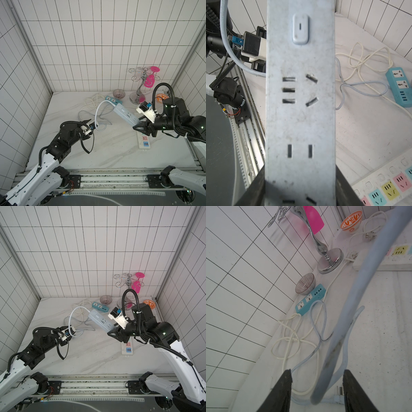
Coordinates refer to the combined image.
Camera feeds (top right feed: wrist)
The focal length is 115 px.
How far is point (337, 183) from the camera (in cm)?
7.9
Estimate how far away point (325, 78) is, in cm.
7.2
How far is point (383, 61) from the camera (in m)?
0.545
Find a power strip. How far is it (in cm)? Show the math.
Position in the image: (300, 110)
Opposite edges: (266, 103), (334, 103)
Size in pixels = 334 - 266 = 68 px
True size ≈ 4.3 cm
Distance = focal length × true size / size in pixels = 115 × 4.3 / 68 = 7.3 cm
